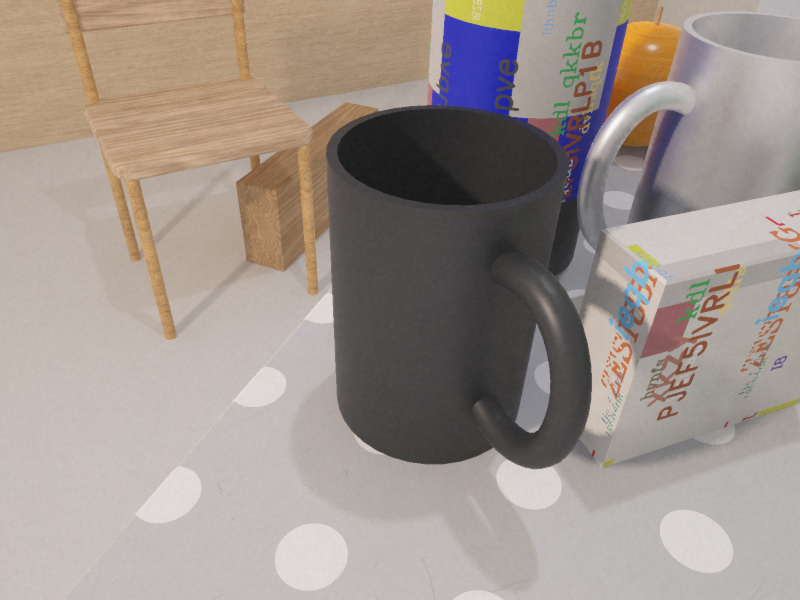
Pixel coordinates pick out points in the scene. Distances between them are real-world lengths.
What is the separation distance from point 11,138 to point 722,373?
2.683m

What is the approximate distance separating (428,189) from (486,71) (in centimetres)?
5.3

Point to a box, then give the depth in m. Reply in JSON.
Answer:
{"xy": [692, 324], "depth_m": 0.182}

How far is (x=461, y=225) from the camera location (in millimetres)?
156

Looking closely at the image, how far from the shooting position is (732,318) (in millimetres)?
187

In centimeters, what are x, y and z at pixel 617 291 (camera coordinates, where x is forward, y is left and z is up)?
(18.5, -6.2, 0.2)

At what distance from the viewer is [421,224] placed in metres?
0.157

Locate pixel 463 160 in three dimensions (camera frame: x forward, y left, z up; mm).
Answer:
(214, -21, 46)

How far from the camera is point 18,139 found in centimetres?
235.3

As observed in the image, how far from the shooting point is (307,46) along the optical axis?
2.711 metres

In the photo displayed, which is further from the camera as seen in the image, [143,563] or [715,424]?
[715,424]

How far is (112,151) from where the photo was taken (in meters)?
1.354

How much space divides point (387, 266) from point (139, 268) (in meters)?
1.798

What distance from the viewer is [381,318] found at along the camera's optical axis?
0.180 m

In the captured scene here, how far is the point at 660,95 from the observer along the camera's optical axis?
0.229 metres

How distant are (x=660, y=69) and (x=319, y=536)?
313mm

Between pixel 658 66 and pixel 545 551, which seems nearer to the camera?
pixel 545 551

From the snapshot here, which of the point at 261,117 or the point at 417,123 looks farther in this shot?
the point at 261,117
